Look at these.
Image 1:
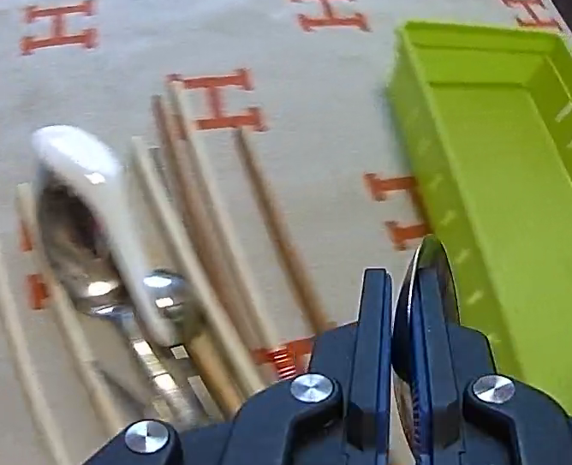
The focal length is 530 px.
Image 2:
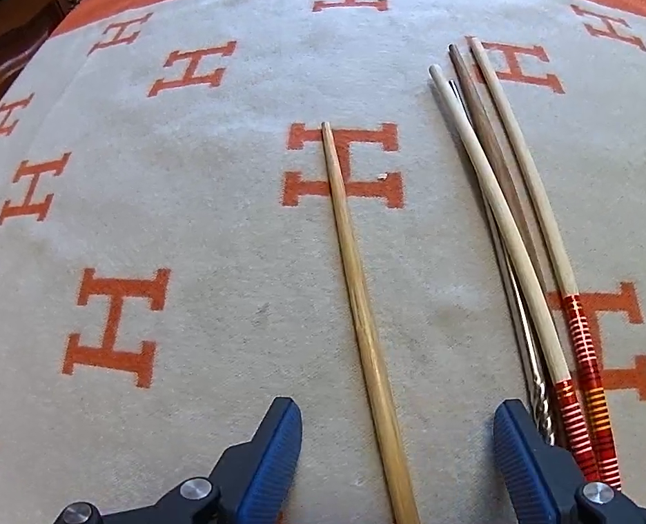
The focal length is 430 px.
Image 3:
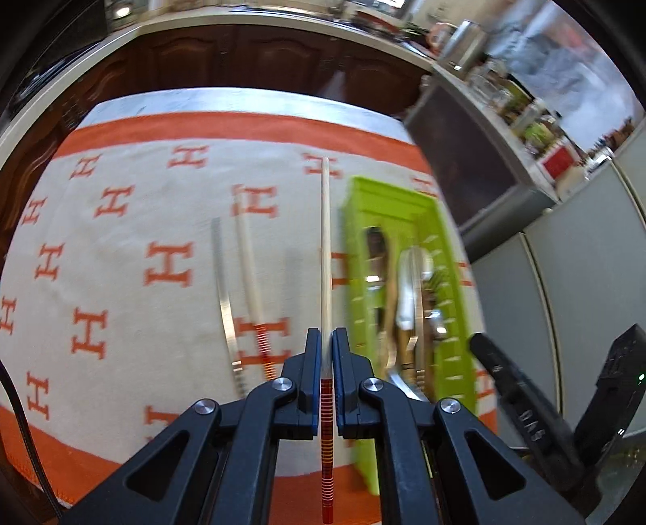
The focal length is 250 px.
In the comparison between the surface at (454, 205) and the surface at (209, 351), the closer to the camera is the surface at (209, 351).
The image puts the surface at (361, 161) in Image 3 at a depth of 336 millimeters.
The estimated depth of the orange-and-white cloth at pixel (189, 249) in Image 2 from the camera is 160 millimeters.
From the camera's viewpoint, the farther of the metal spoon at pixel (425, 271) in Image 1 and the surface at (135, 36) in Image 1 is the surface at (135, 36) in Image 1.
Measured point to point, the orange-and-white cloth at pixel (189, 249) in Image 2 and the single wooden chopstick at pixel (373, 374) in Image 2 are 85 millimeters apart.
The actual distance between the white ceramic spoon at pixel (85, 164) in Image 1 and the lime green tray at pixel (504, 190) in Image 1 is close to 222 millimeters.
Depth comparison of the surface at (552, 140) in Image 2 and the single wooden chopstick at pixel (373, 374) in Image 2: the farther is the surface at (552, 140) in Image 2.
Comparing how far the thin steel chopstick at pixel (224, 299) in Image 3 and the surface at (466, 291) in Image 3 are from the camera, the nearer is the thin steel chopstick at pixel (224, 299) in Image 3.
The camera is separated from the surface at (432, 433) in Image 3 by 62 millimeters.
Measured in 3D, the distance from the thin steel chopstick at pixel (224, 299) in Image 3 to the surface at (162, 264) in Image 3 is 73 millimeters.
